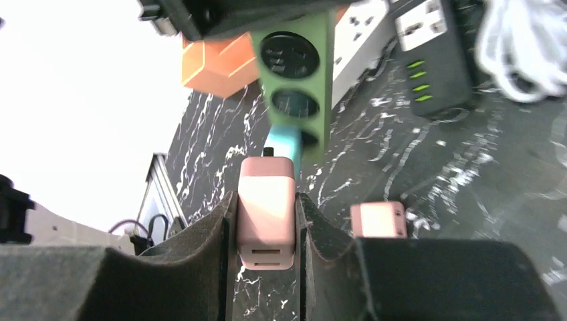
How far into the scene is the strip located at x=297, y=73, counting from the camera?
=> Approximately 18.0 cm.
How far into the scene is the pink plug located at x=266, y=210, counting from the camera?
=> Approximately 12.5 cm.
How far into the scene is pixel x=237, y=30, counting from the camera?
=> Approximately 13.2 cm.
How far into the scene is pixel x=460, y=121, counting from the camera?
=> Approximately 25.7 cm.
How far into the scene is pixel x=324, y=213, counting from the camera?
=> Approximately 35.8 cm.
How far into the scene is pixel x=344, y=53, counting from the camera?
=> Approximately 32.1 cm.
